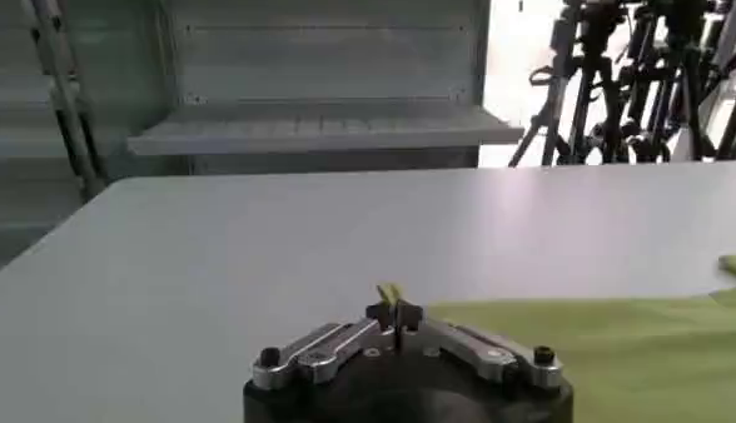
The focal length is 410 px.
[request] Is the spot at pixel 571,349 further back in the scene than the spot at pixel 541,376?
[reply] Yes.
[request] Tell me by how much the spot at pixel 556,258 is farther from the camera than the spot at pixel 122,303. I need it in cm.
[reply] 5.5
[request] hey which is further back, the spot at pixel 585,386 or the spot at pixel 158,83
[reply] spot at pixel 158,83
[request] Let me know the depth of the spot at pixel 107,39. I need it in cm.
[reply] 86.2
[request] Calculate the distance from the spot at pixel 585,386 to the spot at pixel 158,83. I need it in cm.
[reply] 121.1
[request] Find the distance between the spot at pixel 107,39 and the spot at pixel 541,376. I need it in cm.
[reply] 103.6
